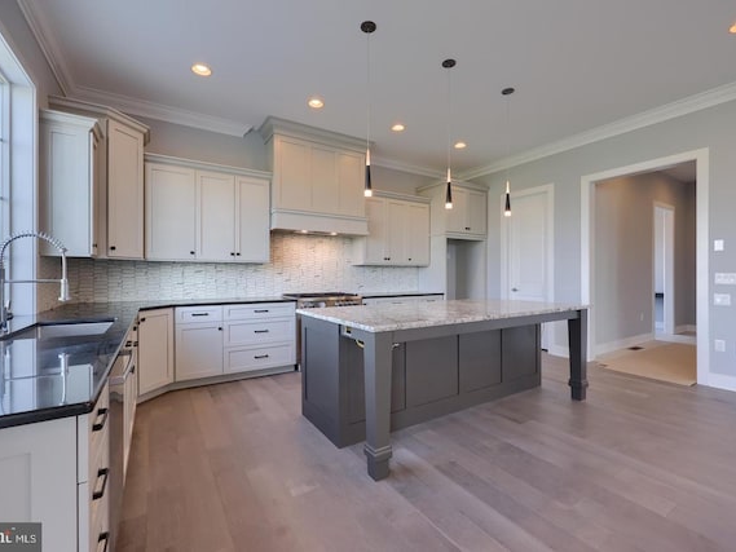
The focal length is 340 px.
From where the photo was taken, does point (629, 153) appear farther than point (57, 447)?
Yes

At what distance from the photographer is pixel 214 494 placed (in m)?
1.80

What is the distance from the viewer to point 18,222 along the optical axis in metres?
2.29

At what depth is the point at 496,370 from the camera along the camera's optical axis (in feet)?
10.2

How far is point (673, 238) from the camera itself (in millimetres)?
6353

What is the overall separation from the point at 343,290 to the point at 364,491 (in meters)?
3.30

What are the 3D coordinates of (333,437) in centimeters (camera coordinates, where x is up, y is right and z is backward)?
(-111, -24, -236)

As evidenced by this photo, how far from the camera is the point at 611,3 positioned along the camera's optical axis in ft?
7.39

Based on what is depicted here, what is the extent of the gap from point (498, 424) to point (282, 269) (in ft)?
9.97

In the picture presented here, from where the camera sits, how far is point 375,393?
1990mm

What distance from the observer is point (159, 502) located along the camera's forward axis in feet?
5.68

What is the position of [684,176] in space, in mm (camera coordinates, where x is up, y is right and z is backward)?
(1762, 5606, -6111)

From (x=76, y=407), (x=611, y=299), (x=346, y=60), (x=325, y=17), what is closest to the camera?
(x=76, y=407)

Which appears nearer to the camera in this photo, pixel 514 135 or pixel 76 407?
pixel 76 407

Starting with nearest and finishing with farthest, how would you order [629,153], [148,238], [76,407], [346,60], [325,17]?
1. [76,407]
2. [325,17]
3. [346,60]
4. [148,238]
5. [629,153]

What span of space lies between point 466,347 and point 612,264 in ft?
11.4

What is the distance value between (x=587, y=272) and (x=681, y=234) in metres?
3.84

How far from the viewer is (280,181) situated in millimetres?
3955

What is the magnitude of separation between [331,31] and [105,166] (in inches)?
87.3

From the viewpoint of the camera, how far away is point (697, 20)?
240cm

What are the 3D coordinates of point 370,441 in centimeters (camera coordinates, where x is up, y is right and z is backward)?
(-97, 1, -201)

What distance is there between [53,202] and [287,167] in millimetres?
2147
